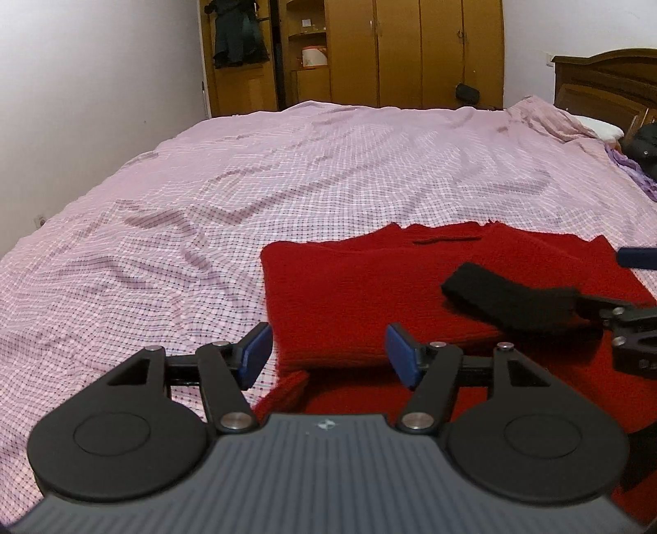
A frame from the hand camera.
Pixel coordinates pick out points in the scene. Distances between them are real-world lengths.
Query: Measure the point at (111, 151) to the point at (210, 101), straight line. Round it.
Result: 1.7 meters.
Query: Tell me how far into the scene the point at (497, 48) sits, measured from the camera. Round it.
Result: 2.0 meters.
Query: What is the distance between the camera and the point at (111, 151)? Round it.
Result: 1.7 meters.
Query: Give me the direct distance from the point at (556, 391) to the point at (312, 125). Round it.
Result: 1.0 meters.
